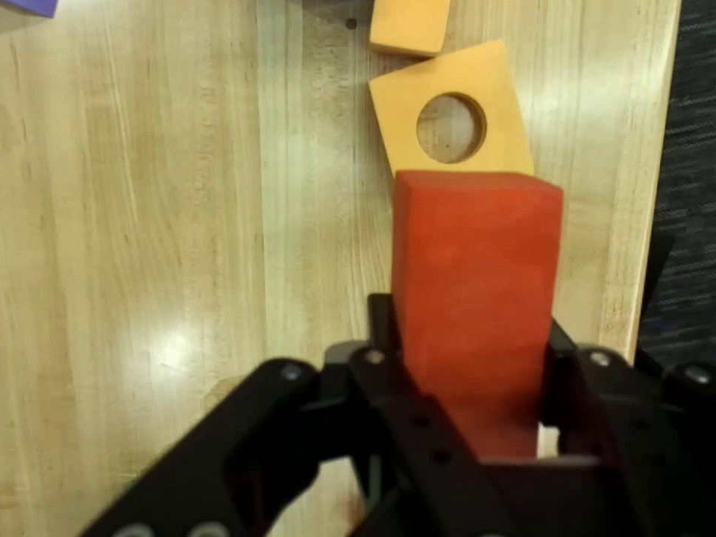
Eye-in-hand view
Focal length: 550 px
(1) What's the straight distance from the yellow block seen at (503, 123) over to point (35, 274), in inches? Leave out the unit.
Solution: 12.0
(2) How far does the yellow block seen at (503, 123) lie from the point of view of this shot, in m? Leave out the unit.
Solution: 0.297
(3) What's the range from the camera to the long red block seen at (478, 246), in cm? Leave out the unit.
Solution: 13.1
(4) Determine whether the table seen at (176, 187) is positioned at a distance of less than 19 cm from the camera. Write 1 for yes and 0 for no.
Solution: 0
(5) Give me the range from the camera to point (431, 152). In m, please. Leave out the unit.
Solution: 0.324
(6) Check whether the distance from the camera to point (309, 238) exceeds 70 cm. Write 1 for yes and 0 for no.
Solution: 0
